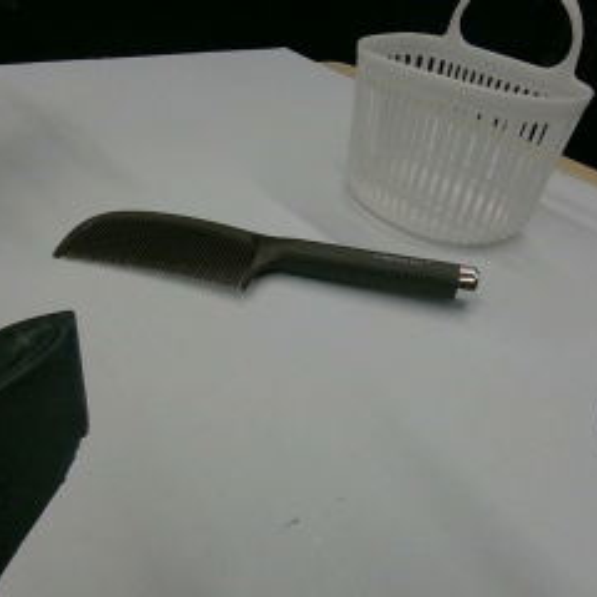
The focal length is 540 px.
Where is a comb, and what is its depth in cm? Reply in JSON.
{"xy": [200, 249], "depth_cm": 28.8}
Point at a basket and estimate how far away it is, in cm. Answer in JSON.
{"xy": [466, 115], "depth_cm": 27.9}
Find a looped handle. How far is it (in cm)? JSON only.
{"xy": [563, 68], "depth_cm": 31.3}
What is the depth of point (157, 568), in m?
0.162
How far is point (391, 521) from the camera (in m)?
0.182
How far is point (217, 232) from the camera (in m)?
0.298
